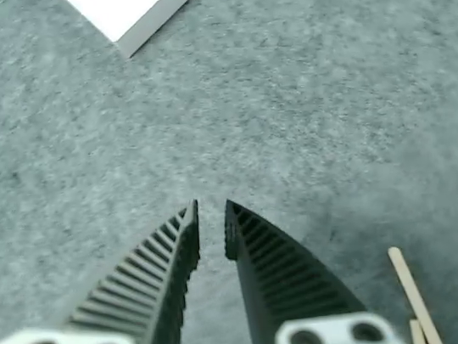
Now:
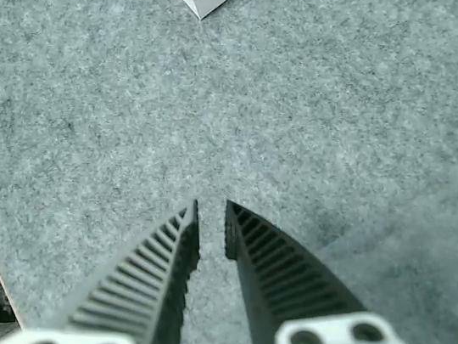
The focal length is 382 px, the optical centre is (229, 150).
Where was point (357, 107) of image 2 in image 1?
[284, 121]
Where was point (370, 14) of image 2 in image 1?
[285, 32]
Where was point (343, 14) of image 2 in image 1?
[261, 36]
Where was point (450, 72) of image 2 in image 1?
[365, 77]
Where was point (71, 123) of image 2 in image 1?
[16, 173]
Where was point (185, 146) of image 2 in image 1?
[128, 180]
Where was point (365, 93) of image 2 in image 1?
[290, 107]
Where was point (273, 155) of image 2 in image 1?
[212, 178]
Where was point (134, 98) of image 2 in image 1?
[74, 141]
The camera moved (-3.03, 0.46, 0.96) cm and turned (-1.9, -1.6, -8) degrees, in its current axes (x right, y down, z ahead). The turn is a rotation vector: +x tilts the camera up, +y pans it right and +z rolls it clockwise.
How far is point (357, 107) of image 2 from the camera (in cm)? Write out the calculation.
Match in image 1: (284, 121)
Lens distortion: small
Corrected for the turn = (284, 121) rotated by (1.9, 1.6, 8) degrees = (299, 117)
Parallax in x = 299 − 357 = -58 px
Pixels from centre = 299 − 229 = 70 px
Depth = (focal length × move right − pixels from centre × move ahead) / parallax = (382 × (-3.03) − 70 × 0.96) / (-58) = (-1157.46 − 67.2) / (-58) = -1224.66 / (-58) = 21.1 cm
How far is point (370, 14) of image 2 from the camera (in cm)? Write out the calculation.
Match in image 1: (285, 32)
Lens distortion: small
Corrected for the turn = (285, 32) rotated by (1.9, 1.6, 8) degrees = (314, 27)
Parallax in x = 314 − 370 = -56 px
Pixels from centre = 314 − 229 = 85 px
Depth = (focal length × move right − pixels from centre × move ahead) / parallax = (382 × (-3.03) − 85 × 0.96) / (-56) = (-1157.46 − 81.6) / (-56) = -1239.06 / (-56) = 22.1 cm
